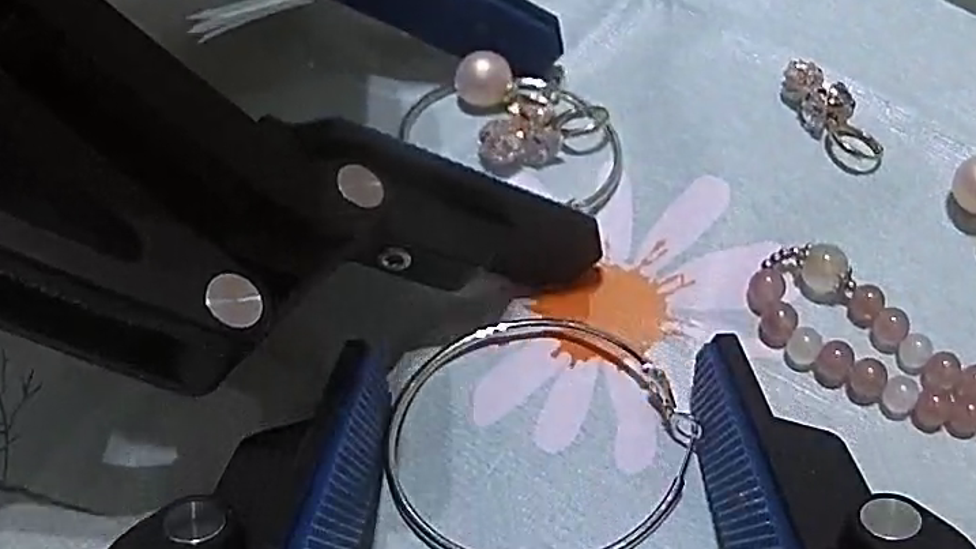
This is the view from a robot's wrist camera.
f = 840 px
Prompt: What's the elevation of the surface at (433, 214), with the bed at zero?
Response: 1.8 centimeters

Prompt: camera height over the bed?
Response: 11.3 centimeters

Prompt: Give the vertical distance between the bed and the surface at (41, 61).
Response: 5.5 centimeters

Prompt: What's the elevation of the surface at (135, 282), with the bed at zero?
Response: 4.6 centimeters

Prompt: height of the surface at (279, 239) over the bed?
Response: 3.2 centimeters

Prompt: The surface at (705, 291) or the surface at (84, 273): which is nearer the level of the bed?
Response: The surface at (705, 291)

